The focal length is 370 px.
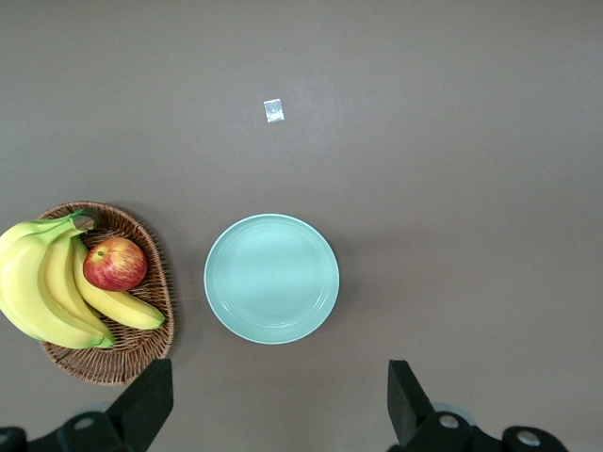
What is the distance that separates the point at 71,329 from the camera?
0.466m

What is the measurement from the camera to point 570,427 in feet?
1.963

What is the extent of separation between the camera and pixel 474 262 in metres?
0.555

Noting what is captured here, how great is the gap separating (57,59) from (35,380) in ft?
1.630

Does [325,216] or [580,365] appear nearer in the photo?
[325,216]

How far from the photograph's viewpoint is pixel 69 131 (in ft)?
1.713

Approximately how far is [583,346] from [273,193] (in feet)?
1.793

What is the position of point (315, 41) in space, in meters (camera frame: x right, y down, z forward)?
(0.015, -0.261, 0.503)

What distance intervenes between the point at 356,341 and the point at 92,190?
1.510 ft

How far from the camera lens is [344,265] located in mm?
555

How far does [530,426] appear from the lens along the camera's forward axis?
0.598 metres

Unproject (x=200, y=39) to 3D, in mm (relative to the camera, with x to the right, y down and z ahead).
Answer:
(-144, -265, 502)

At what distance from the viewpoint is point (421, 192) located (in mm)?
537

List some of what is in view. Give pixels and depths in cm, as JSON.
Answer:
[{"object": "mint-green plate", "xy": [271, 277], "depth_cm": 55.3}, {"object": "wicker basket", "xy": [142, 349], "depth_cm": 56.1}]

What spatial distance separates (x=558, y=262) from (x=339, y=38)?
0.467 m

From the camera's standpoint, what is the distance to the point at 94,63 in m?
0.508

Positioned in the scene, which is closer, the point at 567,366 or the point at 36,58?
the point at 36,58
